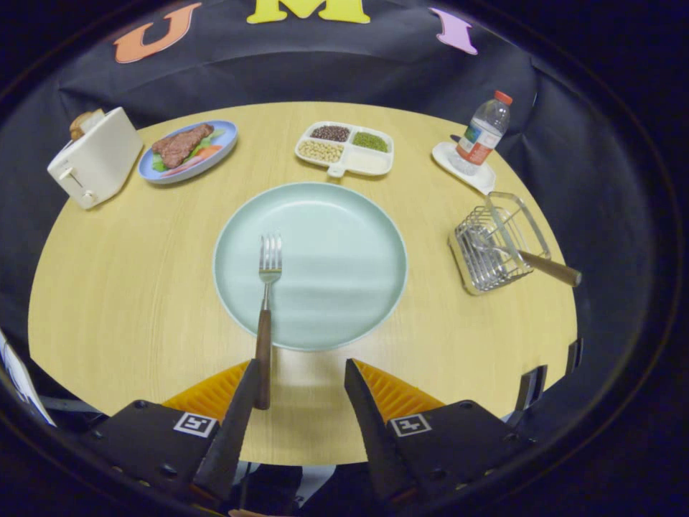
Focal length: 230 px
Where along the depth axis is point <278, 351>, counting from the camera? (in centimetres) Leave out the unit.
20.4

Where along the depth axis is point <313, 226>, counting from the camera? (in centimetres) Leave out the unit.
27.4

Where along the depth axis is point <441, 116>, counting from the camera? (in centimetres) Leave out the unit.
61.7

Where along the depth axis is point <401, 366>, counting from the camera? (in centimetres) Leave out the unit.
21.3

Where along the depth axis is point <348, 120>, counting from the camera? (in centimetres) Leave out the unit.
44.1

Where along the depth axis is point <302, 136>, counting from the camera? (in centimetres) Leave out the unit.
35.2

